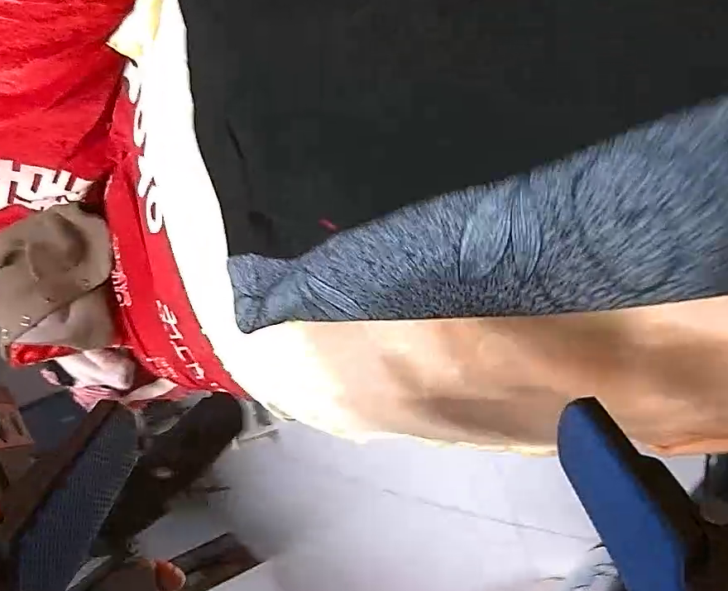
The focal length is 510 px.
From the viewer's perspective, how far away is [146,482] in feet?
0.518

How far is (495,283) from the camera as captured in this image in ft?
0.654

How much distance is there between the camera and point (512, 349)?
0.727ft

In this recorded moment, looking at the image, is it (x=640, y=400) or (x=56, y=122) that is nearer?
(x=640, y=400)

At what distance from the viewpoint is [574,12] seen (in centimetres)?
12.7

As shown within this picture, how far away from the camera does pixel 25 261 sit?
1084 mm

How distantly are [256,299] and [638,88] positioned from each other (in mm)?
281

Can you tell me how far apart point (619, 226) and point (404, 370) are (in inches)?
6.97

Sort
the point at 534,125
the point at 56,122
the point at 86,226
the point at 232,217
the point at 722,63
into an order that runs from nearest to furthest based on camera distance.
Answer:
the point at 722,63
the point at 534,125
the point at 232,217
the point at 56,122
the point at 86,226

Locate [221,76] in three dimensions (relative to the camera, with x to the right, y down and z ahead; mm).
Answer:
(-101, -154, 325)

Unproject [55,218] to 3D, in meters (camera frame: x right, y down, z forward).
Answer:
(-0.762, -0.179, 1.078)

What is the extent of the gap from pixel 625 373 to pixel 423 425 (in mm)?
160

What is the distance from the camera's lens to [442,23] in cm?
16.9

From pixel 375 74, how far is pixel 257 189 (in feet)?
0.440

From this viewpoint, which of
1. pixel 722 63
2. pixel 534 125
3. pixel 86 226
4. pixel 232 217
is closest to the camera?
pixel 722 63

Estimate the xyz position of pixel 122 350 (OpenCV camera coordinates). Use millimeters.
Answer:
(-657, 160, 1277)

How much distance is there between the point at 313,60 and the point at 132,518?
22.2cm

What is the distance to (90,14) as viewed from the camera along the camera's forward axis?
1.562 ft

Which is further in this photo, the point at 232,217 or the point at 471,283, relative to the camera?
the point at 232,217

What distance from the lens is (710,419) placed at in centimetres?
15.8

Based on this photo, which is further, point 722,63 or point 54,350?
point 54,350

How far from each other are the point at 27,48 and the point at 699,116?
71.5 centimetres

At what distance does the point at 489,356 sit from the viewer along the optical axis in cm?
23.7
